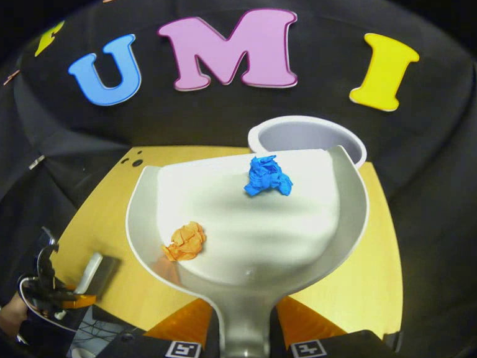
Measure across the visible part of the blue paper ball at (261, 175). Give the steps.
Actual span ≈ 3.5 cm
Opposite edges: (248, 176), (287, 175)
Span in pixels = √((287 − 248)² + (176 − 175)²) = 39 px
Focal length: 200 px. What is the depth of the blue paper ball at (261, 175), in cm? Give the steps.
Distance = focal length × actual span / span in pixels = 200 × 3.5 / 39 = 17.9 cm
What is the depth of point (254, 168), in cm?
17.6
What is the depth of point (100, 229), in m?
0.479
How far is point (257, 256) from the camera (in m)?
0.158
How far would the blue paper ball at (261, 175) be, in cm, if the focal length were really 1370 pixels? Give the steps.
Distance = focal length × actual span / span in pixels = 1370 × 3.5 / 39 = 122.9 cm
